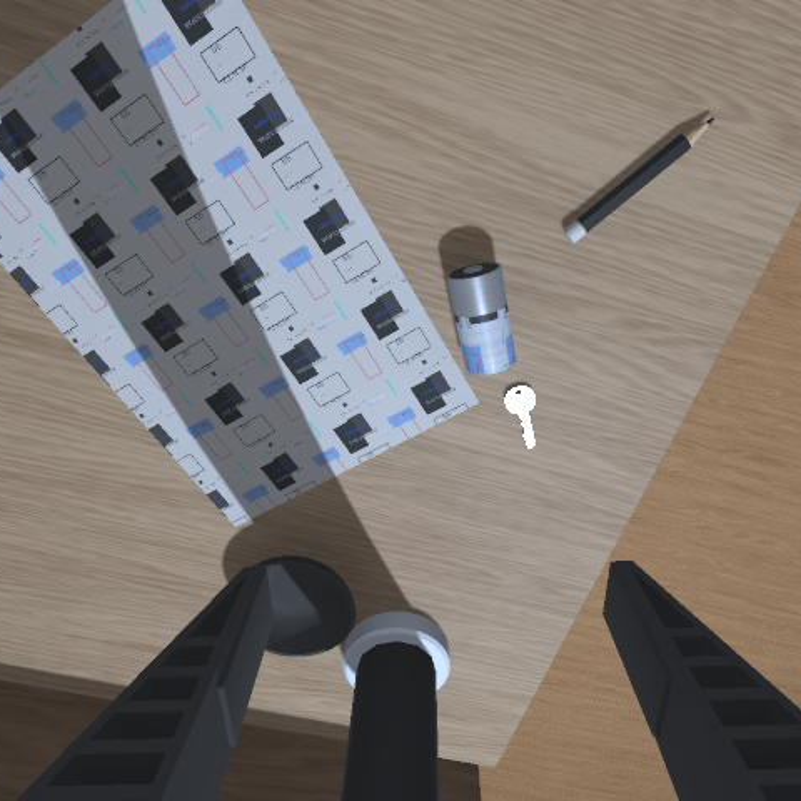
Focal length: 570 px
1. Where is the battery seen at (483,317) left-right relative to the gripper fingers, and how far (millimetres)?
For the battery seen at (483,317): 34 millimetres to the right.
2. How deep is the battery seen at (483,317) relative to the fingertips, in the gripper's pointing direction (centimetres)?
22 centimetres along the approach axis.
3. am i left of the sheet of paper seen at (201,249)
No
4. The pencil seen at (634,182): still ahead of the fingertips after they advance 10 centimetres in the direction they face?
Yes
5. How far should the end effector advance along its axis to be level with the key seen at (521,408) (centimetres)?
25 centimetres forward.
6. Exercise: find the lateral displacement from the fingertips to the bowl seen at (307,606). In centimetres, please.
Roughly 10 centimetres to the left for the bowl seen at (307,606).
